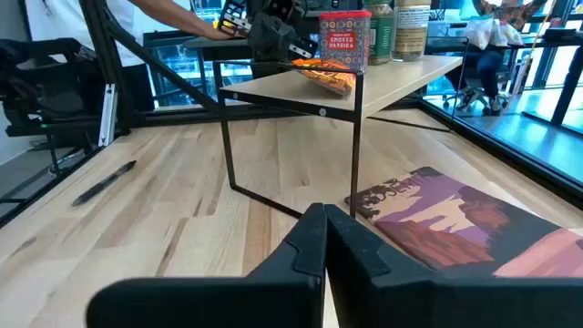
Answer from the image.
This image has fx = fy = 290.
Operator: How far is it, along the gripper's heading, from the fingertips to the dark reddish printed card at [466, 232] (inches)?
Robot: Roughly 7.3 in ahead of the tips.
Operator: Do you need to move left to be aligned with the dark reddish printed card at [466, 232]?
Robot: No.
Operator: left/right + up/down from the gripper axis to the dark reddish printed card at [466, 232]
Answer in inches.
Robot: Move the gripper 7.1 in to the right and 5.1 in down.
